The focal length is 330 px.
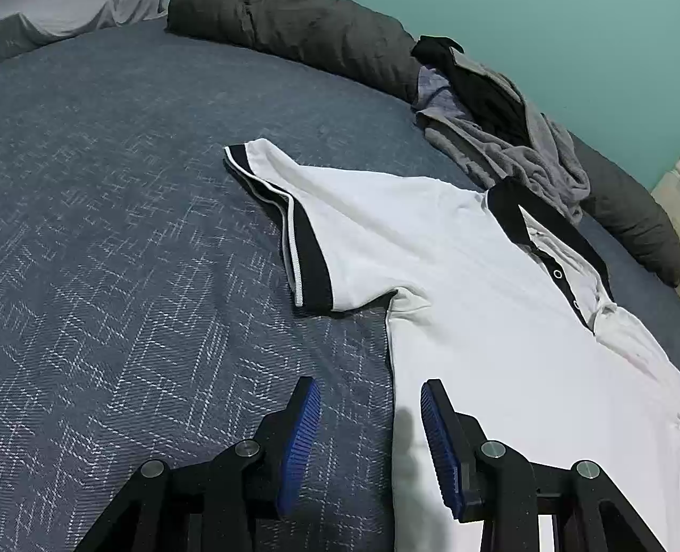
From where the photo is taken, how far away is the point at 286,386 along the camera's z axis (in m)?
0.141

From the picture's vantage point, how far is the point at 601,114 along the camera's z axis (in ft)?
2.815

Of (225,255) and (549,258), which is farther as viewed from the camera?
(549,258)

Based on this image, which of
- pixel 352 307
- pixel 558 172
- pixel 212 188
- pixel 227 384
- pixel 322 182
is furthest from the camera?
pixel 558 172

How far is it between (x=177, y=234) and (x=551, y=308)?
322 millimetres

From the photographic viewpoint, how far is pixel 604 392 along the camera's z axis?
0.222 m

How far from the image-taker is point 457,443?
0.080 meters

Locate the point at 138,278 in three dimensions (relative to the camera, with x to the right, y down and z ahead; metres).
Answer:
(-0.105, 0.000, 0.146)

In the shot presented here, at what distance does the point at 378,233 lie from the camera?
237mm

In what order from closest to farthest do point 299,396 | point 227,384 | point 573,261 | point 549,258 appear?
1. point 299,396
2. point 227,384
3. point 549,258
4. point 573,261

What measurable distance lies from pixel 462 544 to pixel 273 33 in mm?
828

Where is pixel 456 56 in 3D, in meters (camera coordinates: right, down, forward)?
(0.264, -0.537, 0.624)

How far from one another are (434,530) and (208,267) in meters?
0.174

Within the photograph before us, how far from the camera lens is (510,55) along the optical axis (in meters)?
0.838

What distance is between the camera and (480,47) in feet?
2.786

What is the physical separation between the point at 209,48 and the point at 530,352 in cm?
74.6

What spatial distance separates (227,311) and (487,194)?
372 millimetres

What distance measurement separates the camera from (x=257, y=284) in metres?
0.174

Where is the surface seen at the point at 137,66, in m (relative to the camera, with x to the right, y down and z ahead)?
(-0.329, -0.335, 0.366)

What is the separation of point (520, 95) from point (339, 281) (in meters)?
0.768

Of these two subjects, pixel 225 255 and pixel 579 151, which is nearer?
pixel 225 255

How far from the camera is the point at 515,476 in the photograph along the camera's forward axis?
0.203 feet
